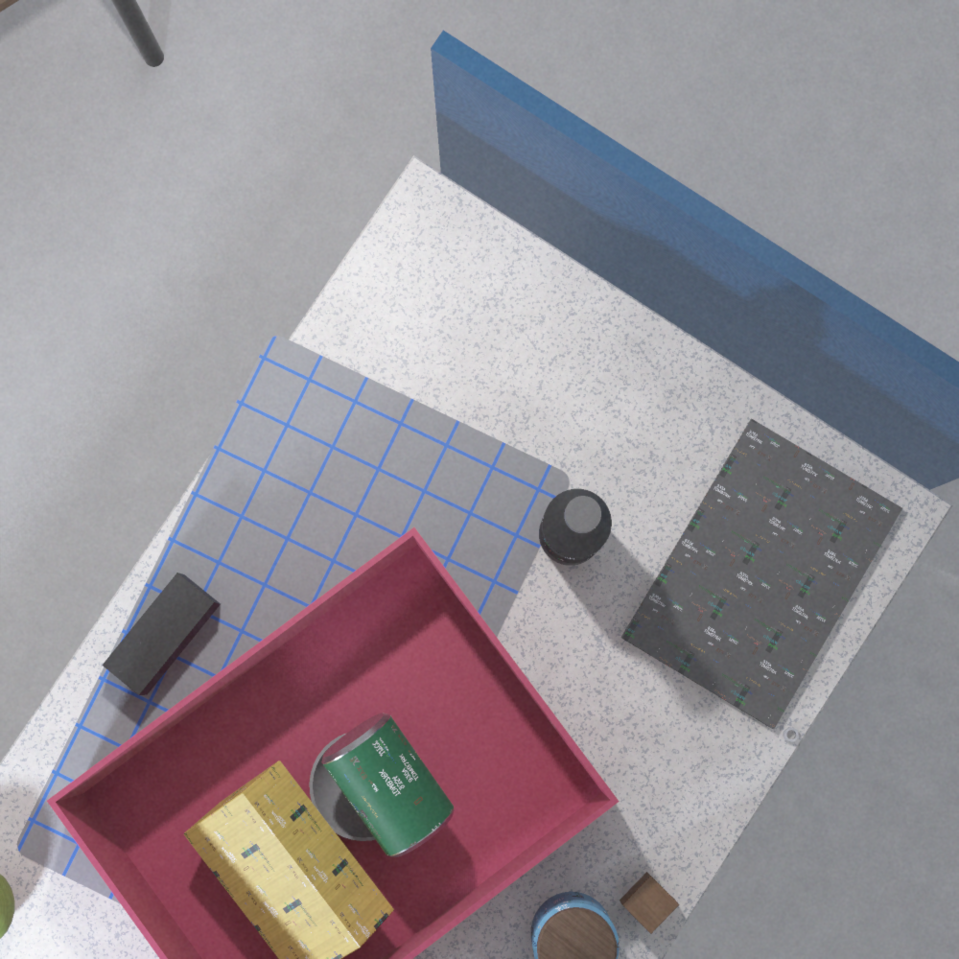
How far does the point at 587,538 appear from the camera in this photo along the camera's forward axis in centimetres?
162.5

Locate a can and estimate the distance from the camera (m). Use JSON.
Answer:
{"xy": [388, 785], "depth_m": 1.663}

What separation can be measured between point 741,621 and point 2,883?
721 mm

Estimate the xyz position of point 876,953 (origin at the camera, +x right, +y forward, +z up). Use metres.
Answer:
(0.525, 2.510, -0.628)

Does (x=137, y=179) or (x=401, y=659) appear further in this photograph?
(x=137, y=179)

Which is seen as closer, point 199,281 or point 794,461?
point 794,461

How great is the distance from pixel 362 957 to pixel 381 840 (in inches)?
5.70

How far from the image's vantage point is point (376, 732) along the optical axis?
1667 mm

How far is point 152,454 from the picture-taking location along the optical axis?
2579 millimetres

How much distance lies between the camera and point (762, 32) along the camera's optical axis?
103.81 inches

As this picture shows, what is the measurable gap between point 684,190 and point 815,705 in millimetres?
500

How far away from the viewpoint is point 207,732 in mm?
1777

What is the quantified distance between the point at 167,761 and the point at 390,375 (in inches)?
16.56

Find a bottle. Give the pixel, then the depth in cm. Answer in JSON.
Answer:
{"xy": [574, 526], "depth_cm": 156.8}

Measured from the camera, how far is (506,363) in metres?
1.82

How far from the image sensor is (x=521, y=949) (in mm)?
1760

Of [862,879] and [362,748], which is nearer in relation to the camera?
[362,748]

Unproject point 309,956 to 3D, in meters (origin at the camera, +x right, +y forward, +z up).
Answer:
(-0.152, 1.688, -0.425)

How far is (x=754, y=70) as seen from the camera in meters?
2.63
